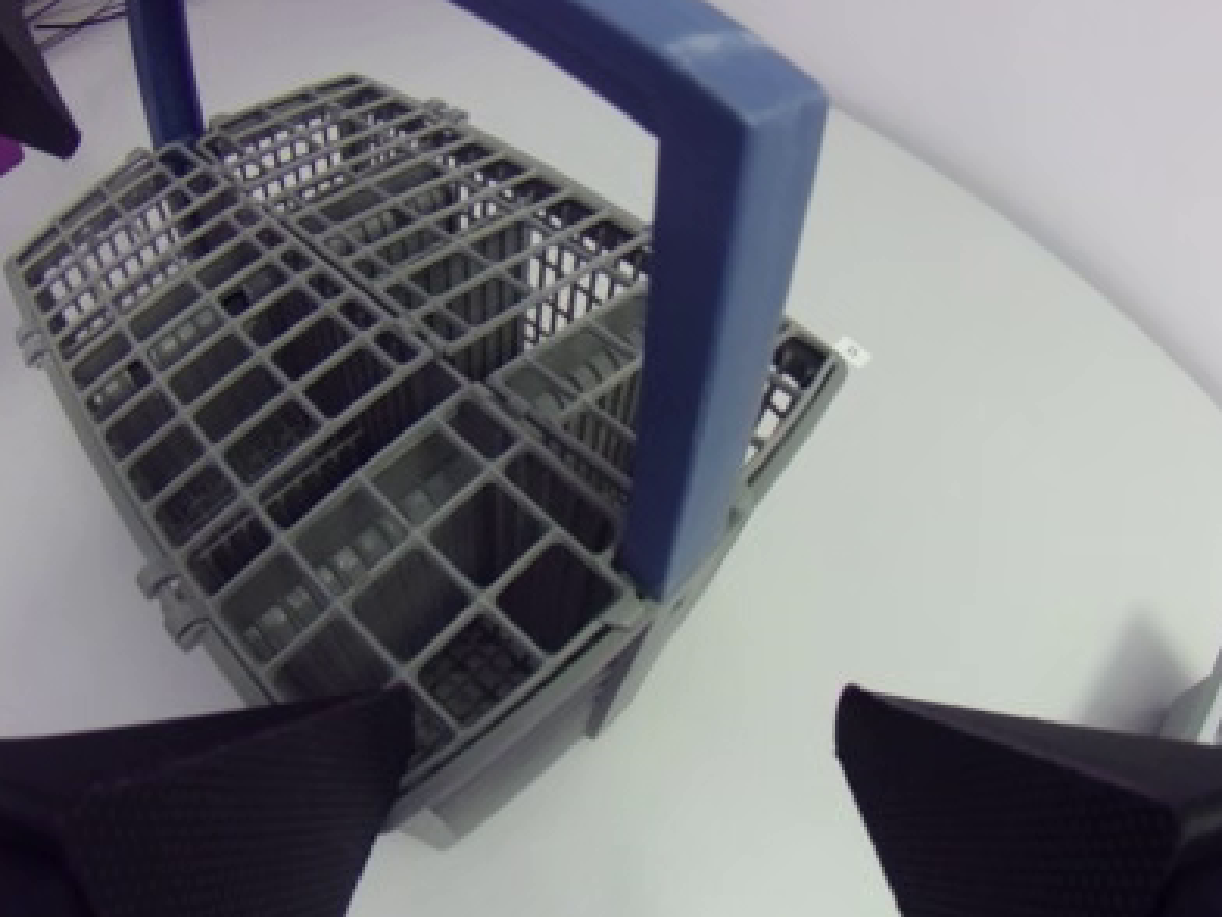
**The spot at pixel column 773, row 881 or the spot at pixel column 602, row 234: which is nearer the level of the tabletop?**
spot at pixel column 773, row 881

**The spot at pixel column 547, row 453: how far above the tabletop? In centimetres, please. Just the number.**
12.3

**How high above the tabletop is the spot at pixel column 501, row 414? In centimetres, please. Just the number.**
12.3

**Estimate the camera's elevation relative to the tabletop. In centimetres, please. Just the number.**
23.4

